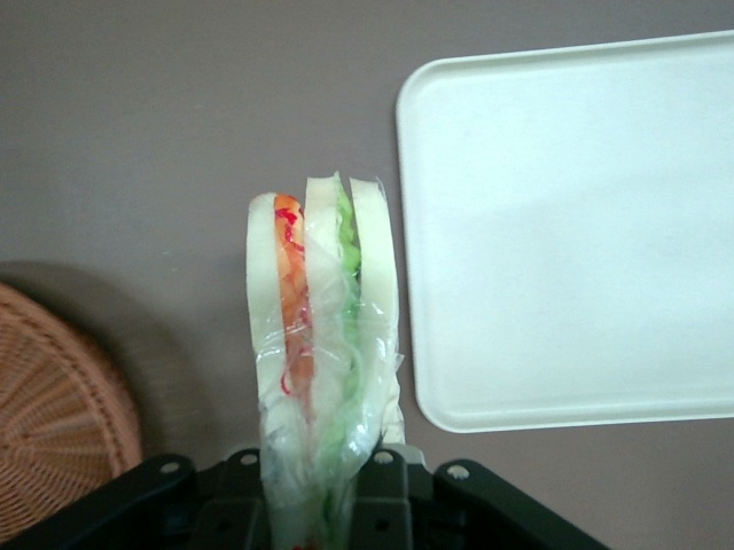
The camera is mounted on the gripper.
far object the spot at 303,214 vs the sandwich at 323,344:
the spot at 303,214
nearest to cam (the spot at 585,316|the spot at 523,529):
the spot at 523,529
the spot at 332,183 vs the spot at 13,260 farther:
the spot at 13,260
depth to the spot at 101,213:
0.334 m
the spot at 41,103 depth value:
0.326 m
